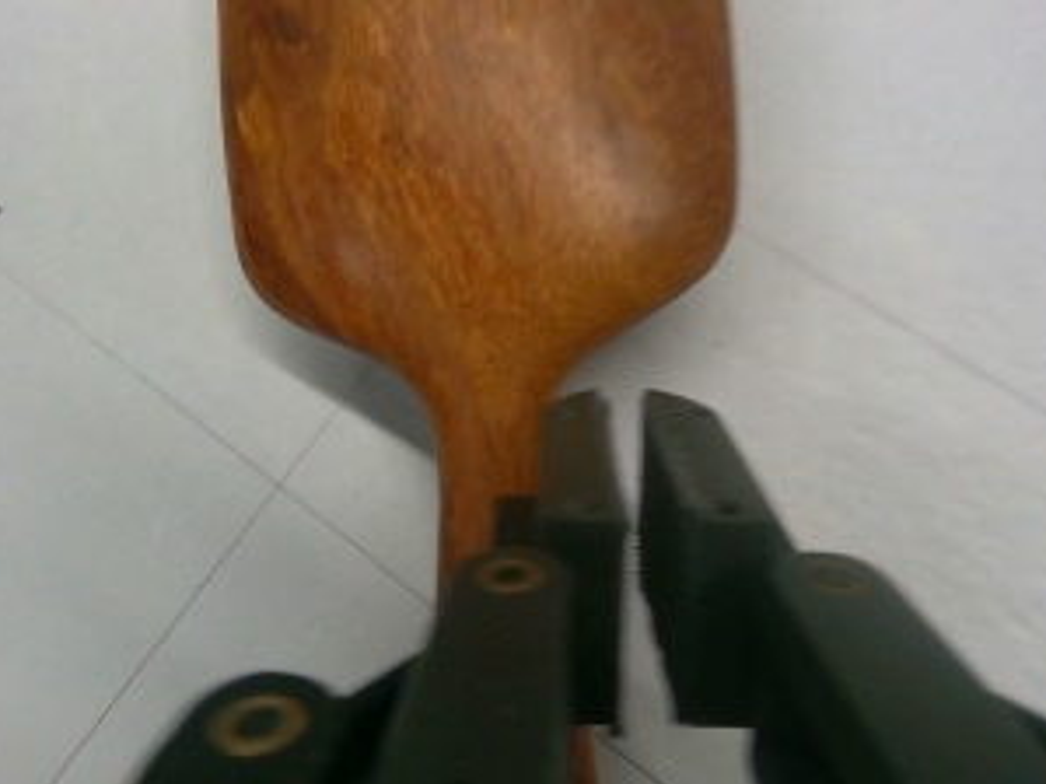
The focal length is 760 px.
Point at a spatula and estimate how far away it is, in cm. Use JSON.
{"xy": [484, 141], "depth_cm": 9.4}
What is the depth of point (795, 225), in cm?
14.7
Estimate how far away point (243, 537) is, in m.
0.15
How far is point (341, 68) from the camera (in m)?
0.09
